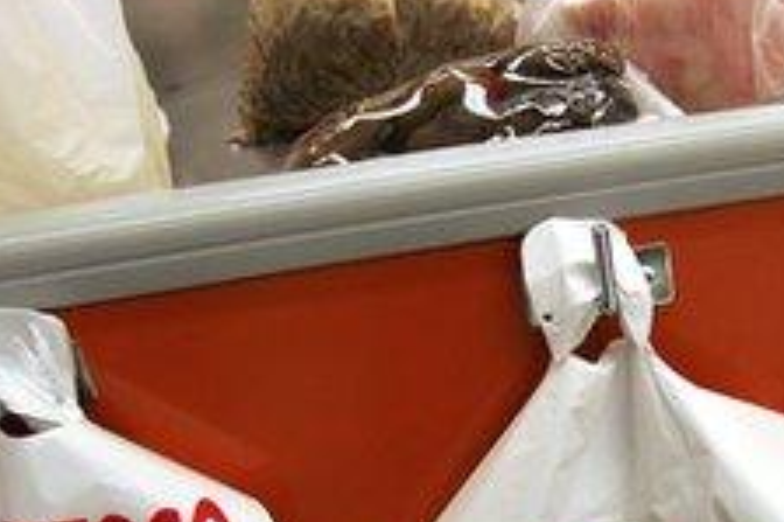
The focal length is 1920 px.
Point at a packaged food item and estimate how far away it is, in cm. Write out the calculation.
Location: (481, 103)
Edges: (292, 148), (624, 75)
Apparent span = √((624 - 292)² + (148 - 75)²) = 340 px
True span ≈ 20.6 cm
Distance = focal length · true span / apparent span = 1920 · 20.6 / 340 = 116.3 cm
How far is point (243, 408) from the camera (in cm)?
110.4
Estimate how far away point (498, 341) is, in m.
1.12
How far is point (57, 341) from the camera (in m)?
1.04
